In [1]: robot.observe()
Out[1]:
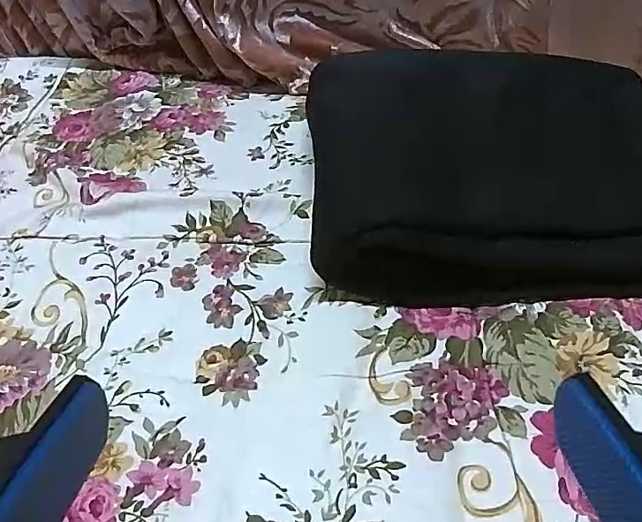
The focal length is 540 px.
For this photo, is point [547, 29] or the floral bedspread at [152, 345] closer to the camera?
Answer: floral bedspread at [152, 345]
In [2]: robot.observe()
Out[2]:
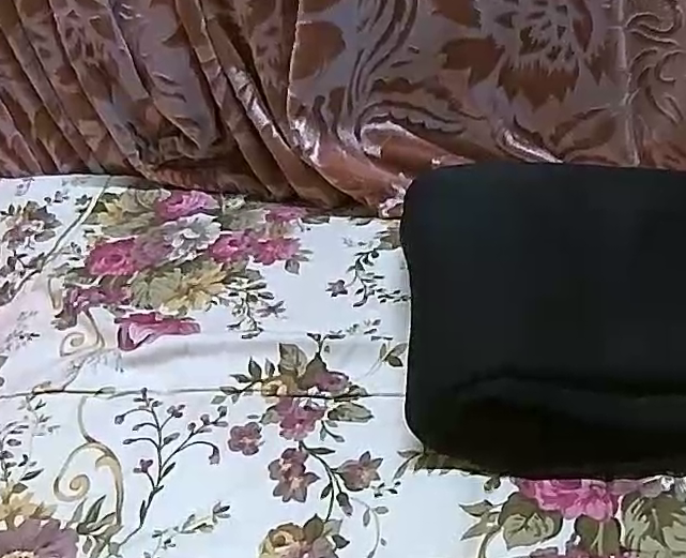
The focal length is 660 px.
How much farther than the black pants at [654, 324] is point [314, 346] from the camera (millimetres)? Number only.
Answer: 88
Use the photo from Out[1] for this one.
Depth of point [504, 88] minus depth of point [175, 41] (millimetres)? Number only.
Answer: -174
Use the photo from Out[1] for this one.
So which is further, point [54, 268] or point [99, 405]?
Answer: point [54, 268]
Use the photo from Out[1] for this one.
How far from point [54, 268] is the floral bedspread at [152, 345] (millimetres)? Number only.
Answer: 101
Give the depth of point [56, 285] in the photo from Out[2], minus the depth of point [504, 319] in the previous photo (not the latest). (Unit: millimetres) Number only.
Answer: 176
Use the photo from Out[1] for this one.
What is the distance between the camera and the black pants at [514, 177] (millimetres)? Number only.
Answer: 290
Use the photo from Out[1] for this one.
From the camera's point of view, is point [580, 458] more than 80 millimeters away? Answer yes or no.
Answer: Yes.
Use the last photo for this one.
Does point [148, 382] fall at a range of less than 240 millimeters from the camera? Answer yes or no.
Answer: No.
